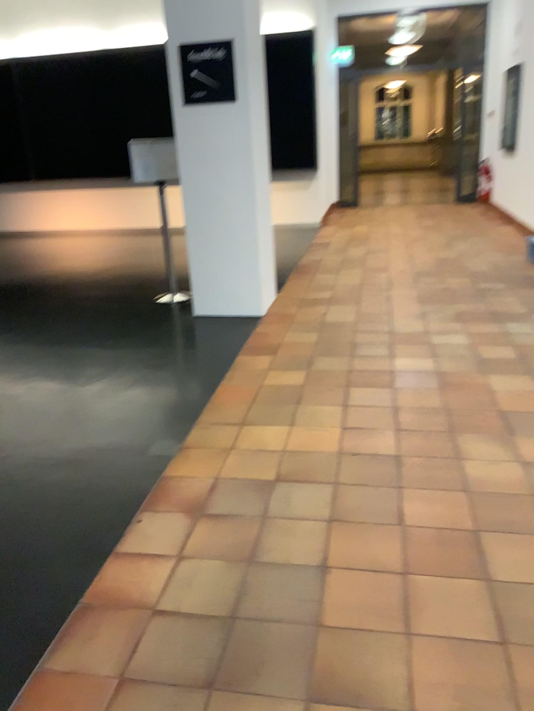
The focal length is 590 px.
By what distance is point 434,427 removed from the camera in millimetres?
2715

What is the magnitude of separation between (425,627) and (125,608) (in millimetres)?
872

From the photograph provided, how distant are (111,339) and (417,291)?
2466 mm

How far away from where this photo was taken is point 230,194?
4465 millimetres

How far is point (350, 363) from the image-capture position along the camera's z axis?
3518 mm

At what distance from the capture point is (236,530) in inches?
82.6

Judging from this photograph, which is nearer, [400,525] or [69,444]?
[400,525]

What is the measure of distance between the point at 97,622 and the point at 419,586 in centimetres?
96

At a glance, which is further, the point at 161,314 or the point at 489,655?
the point at 161,314

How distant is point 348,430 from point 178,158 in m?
2.69

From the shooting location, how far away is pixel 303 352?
3750 millimetres

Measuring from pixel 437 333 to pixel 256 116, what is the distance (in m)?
2.00

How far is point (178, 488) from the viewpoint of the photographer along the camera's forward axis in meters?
2.38

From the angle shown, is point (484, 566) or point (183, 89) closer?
point (484, 566)

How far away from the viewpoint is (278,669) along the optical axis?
1.54m

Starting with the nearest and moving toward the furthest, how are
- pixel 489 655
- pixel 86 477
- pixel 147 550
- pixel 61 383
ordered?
pixel 489 655 → pixel 147 550 → pixel 86 477 → pixel 61 383

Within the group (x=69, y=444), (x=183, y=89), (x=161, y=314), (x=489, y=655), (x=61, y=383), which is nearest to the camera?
(x=489, y=655)

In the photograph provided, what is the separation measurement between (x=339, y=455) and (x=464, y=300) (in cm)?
252

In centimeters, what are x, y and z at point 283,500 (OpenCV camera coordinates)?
(7, 58, 226)

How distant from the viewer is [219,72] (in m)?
4.18

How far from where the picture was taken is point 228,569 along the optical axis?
190cm

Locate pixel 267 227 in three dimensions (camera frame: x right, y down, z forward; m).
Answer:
(0.01, -0.94, 4.63)

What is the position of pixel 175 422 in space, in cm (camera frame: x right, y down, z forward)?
(-45, 37, 295)
